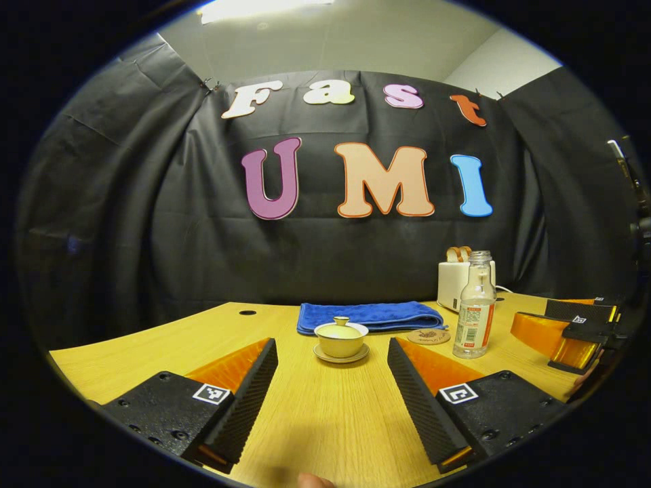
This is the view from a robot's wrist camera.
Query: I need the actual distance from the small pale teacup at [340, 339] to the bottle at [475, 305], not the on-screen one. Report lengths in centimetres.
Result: 20.2
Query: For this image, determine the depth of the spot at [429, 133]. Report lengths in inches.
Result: 28.6
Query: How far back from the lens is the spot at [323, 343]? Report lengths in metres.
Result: 0.288
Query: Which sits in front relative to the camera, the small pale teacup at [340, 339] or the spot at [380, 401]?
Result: spot at [380, 401]
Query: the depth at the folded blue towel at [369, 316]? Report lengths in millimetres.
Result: 466
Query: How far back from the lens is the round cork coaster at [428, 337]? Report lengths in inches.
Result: 14.0
